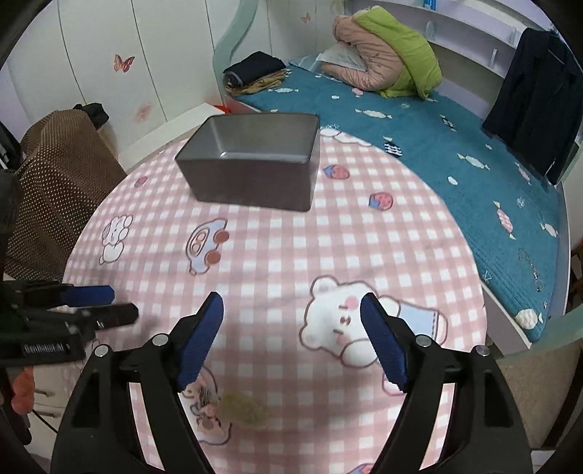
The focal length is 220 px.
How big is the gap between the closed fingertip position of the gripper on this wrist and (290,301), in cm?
6.1

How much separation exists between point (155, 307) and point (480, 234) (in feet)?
2.532

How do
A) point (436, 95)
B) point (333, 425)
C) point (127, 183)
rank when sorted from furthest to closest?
point (436, 95), point (127, 183), point (333, 425)

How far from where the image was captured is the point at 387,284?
0.188m

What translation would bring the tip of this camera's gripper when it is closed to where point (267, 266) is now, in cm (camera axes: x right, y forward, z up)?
(-2.3, 7.8, 0.9)

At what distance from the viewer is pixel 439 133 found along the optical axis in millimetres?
780

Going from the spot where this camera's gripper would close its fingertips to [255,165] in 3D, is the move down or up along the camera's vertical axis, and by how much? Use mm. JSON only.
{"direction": "up", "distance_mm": 100}

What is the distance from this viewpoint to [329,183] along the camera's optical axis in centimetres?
25.7

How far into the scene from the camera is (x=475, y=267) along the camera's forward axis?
18.3 cm

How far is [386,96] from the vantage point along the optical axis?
38.23 inches

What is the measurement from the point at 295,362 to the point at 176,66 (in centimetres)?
141.6

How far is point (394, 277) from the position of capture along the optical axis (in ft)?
0.624

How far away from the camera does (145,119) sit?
972 mm

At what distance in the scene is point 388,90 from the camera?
954 millimetres

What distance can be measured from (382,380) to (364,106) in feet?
3.575

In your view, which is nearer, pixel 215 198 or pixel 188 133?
pixel 215 198

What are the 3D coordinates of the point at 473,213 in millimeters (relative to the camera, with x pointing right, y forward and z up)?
(581, 540, 77)

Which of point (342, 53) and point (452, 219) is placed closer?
point (452, 219)

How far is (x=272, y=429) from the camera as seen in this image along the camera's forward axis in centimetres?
12.9

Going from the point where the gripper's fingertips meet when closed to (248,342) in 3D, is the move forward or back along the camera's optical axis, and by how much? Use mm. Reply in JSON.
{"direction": "forward", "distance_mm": 42}

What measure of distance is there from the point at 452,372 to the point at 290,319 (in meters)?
0.141

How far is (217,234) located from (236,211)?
0.113ft

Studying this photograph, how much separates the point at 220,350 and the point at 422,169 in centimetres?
77.4

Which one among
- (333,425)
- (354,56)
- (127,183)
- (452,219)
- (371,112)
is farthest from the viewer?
(354,56)

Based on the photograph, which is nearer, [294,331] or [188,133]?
[294,331]

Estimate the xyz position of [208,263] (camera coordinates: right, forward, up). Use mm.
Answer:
(-82, 213, -26)

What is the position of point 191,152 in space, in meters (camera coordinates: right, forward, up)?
(-0.115, 0.228, 0.098)
